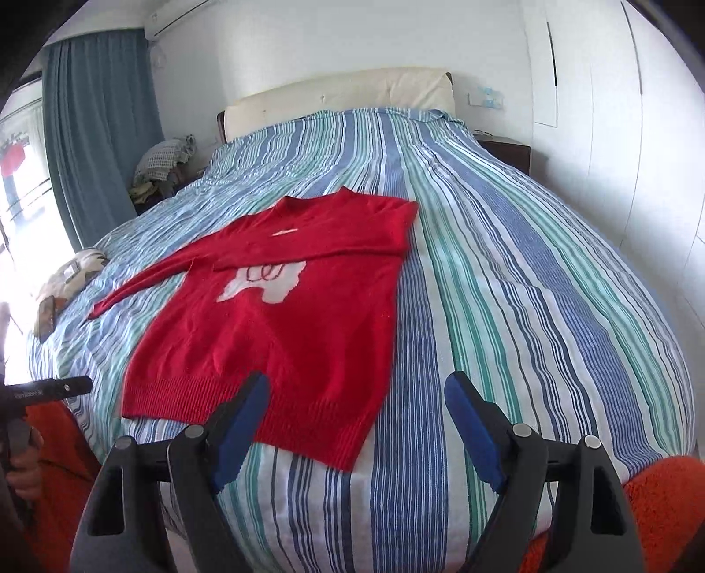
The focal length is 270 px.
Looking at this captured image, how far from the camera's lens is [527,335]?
223 millimetres

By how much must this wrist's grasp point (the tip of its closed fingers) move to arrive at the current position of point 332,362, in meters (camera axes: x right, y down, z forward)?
(-0.021, 0.013, 0.097)

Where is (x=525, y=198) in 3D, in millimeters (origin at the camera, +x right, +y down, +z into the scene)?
(343, -215, 441)

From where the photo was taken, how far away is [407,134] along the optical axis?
117.2 cm

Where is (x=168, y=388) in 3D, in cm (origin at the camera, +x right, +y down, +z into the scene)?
(-19.9, 9.0, 22.9)

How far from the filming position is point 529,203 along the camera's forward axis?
0.420 meters

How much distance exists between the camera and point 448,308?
0.888 feet

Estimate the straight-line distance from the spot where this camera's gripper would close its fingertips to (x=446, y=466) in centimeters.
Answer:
10.1

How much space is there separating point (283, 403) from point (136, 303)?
39.3 cm

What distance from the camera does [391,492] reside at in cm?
14.9

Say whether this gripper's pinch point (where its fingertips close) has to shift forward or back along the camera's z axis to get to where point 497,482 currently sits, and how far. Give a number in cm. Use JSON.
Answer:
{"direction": "back", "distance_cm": 7.3}

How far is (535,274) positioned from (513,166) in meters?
1.473

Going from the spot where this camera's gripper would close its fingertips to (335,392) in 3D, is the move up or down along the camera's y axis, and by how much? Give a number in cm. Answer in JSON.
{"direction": "down", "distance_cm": 3.3}

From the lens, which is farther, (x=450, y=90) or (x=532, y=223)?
(x=450, y=90)

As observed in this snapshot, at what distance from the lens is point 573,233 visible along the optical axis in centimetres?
32.7

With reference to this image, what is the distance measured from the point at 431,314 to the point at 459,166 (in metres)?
0.611

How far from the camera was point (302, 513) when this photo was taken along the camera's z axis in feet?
0.488

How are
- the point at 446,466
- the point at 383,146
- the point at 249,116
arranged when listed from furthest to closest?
1. the point at 249,116
2. the point at 383,146
3. the point at 446,466

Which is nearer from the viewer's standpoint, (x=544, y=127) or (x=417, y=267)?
(x=417, y=267)

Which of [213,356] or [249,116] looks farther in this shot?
[249,116]

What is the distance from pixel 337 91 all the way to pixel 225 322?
170.1 centimetres

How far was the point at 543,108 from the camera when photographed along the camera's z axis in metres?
1.113

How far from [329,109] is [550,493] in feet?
6.147

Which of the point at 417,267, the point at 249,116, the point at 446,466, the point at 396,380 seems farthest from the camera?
the point at 249,116

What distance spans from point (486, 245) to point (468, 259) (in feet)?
0.171

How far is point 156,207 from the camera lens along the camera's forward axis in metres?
1.117

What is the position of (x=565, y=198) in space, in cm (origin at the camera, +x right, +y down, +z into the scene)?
(125.3, -63.1, 117.1)
